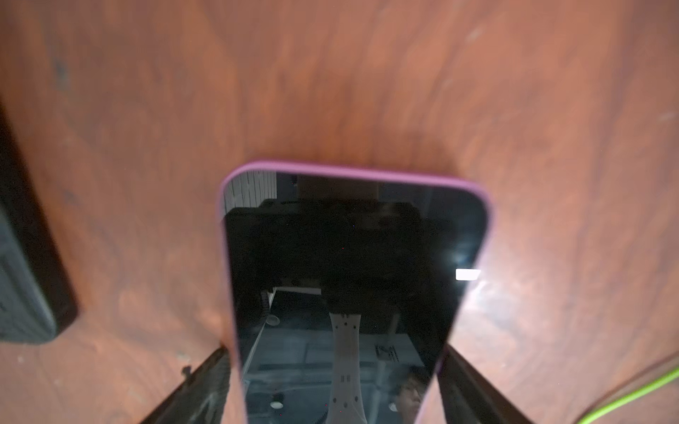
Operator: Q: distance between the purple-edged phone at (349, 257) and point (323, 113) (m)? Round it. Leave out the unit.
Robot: 0.04
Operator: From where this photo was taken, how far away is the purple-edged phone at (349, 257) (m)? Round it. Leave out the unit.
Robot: 0.07
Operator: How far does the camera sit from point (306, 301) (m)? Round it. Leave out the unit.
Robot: 0.08
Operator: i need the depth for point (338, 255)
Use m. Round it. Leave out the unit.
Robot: 0.07
